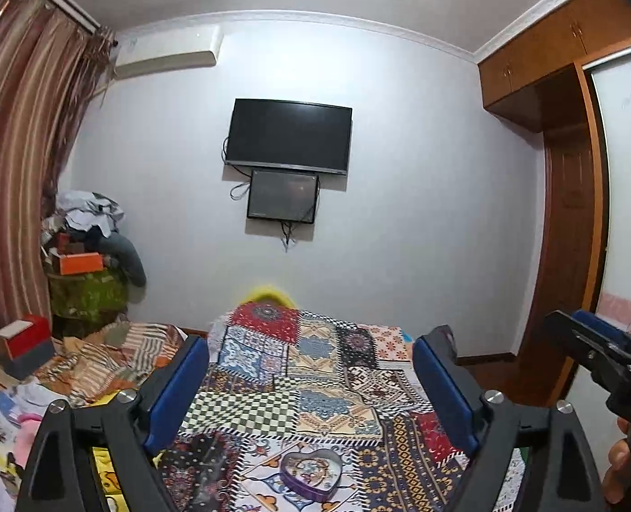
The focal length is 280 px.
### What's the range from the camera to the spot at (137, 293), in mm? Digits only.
1645

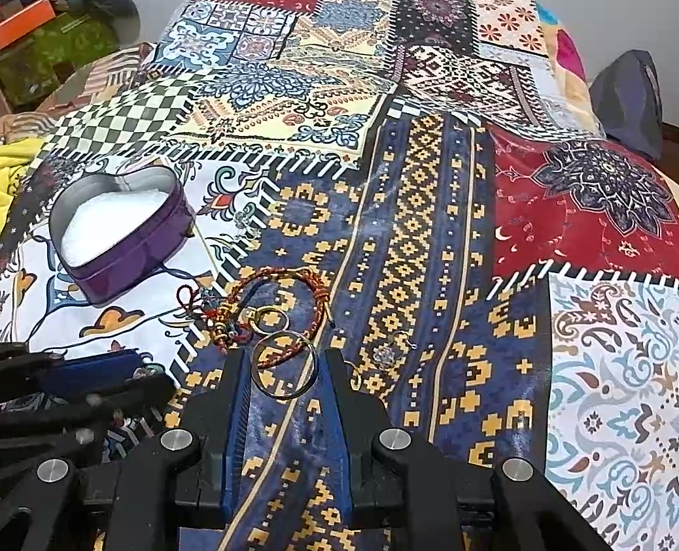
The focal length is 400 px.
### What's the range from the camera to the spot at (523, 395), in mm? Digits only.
143

